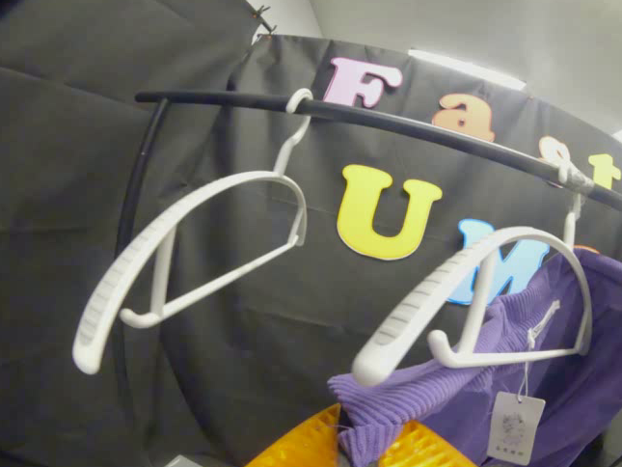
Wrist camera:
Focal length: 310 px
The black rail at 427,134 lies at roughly 24.6 cm from the camera.
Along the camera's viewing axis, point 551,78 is 177.1 cm out.
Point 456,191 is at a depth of 93.8 cm.
